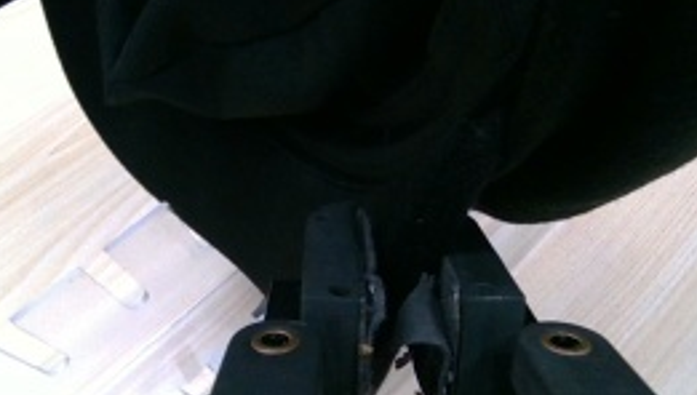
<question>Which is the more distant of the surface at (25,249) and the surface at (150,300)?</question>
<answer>The surface at (25,249).</answer>
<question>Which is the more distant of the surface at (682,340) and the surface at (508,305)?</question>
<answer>The surface at (682,340).</answer>
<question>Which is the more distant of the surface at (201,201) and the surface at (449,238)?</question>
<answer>The surface at (201,201).</answer>
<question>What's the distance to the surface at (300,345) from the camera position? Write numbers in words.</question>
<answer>Seven centimetres.</answer>
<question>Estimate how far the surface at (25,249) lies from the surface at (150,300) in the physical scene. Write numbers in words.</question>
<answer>Ten centimetres.</answer>
